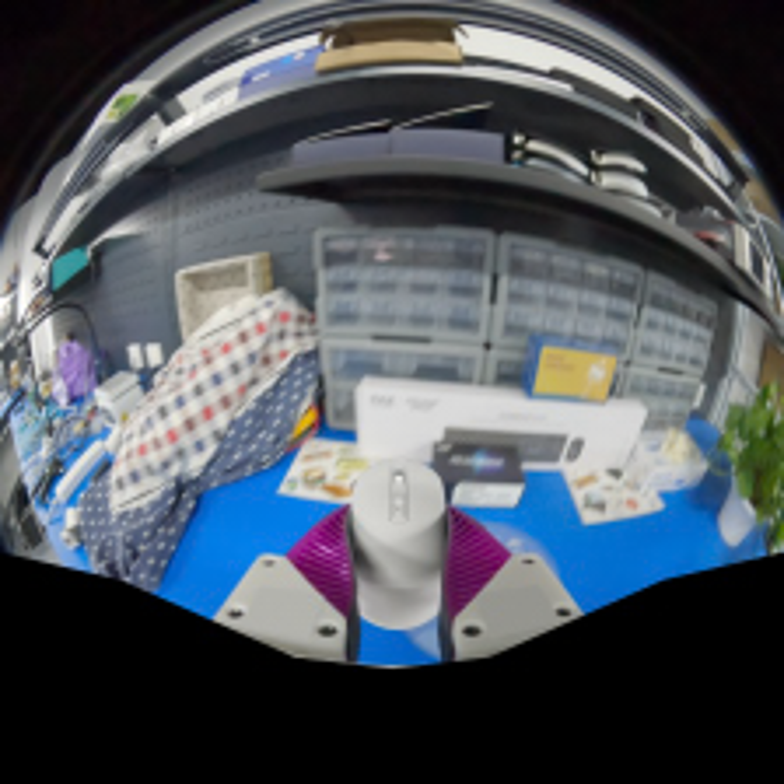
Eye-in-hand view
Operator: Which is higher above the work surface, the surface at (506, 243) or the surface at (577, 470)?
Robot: The surface at (506, 243) is higher.
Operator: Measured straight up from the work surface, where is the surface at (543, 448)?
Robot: It's 0.051 metres up.
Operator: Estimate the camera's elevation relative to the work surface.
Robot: The camera is at 0.355 metres.
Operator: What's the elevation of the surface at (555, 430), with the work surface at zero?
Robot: It's 0.089 metres up.
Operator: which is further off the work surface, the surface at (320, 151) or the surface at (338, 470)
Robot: The surface at (320, 151) is higher.
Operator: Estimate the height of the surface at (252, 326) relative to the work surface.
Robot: It's 0.229 metres up.
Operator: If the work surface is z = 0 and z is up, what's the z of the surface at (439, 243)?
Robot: Its height is 0.359 metres.
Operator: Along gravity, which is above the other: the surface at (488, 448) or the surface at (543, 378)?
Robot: It's the surface at (543, 378).
